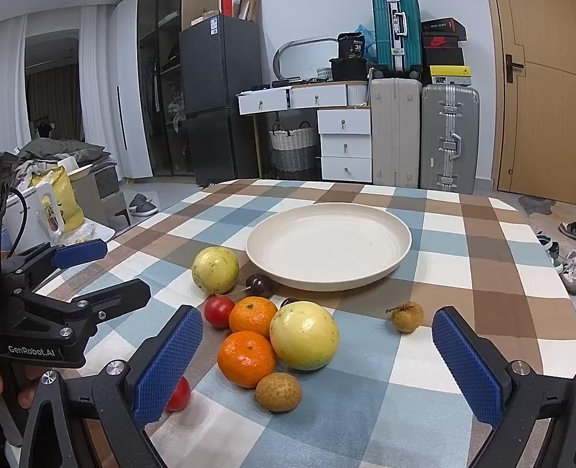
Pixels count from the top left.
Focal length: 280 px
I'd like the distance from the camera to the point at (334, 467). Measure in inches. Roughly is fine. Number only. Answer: 5
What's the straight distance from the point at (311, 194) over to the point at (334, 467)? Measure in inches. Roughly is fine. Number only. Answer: 19
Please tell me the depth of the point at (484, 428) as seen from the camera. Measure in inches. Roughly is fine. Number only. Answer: 4
